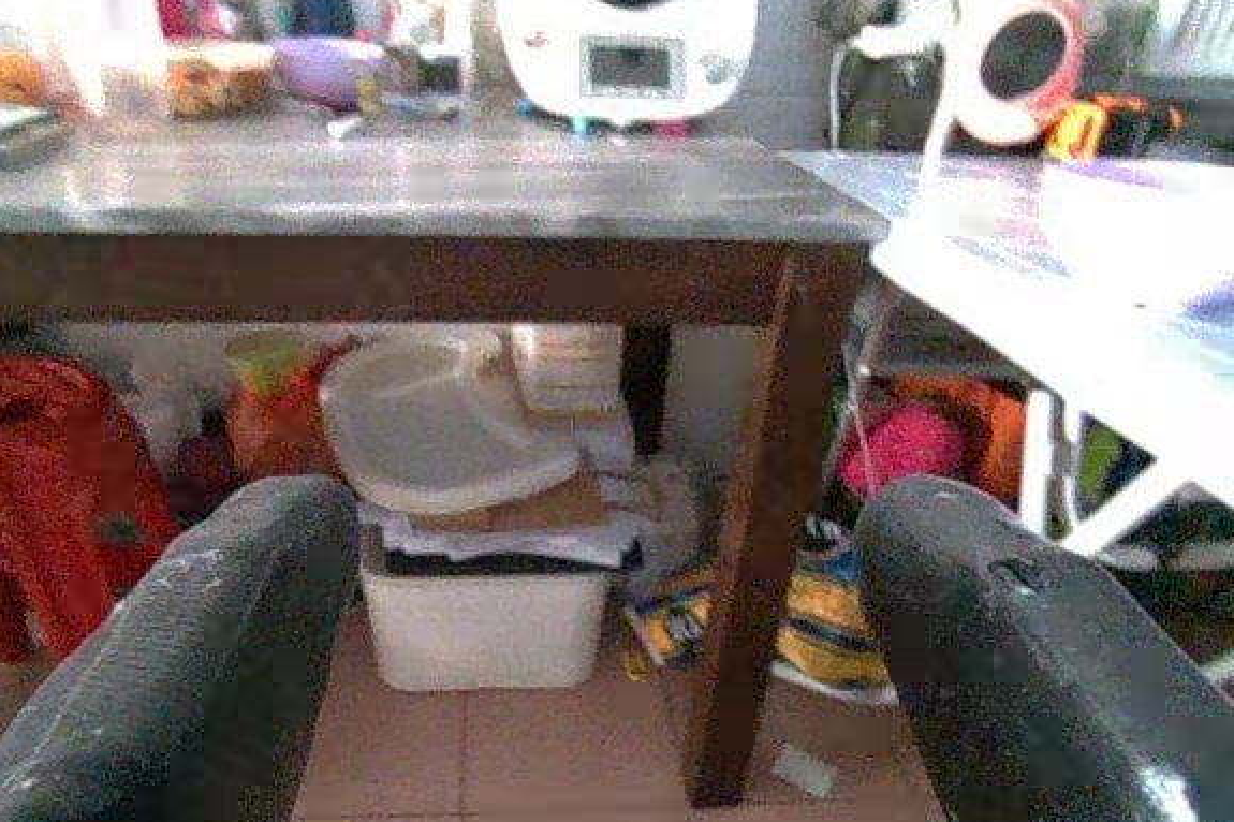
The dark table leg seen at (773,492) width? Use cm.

7.1 cm.

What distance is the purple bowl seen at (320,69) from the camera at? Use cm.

99.0 cm.

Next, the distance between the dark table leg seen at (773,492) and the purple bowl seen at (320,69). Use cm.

69.5 cm.

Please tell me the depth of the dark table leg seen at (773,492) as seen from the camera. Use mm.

789 mm.

